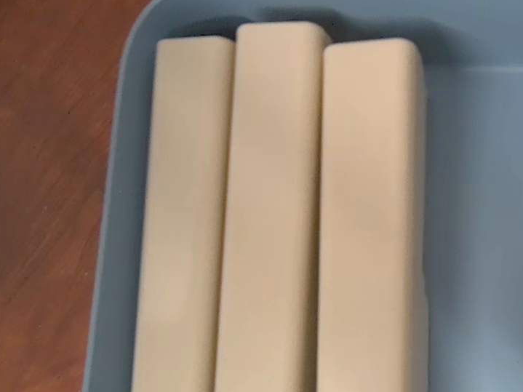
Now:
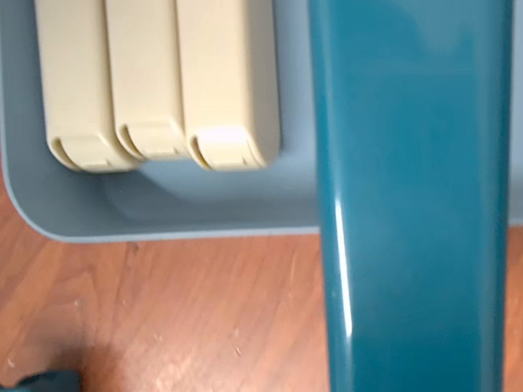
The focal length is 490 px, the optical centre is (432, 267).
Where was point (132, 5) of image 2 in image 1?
[249, 363]
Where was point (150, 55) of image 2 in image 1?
out of view
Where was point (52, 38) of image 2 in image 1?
[149, 388]
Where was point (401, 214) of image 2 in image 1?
out of view
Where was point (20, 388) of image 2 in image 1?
out of view
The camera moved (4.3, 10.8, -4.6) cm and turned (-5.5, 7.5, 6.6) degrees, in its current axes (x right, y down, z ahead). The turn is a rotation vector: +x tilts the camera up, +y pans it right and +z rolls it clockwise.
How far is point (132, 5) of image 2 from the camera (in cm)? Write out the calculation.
Same point in image 1: (249, 363)
Lens distortion: small, but non-square pixels can throw off triangulation
Estimated depth ≈ 17.8 cm
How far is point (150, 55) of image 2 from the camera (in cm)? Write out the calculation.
Same point in image 1: out of view, so can't triangulate
Estimated depth ≈ 17.9 cm
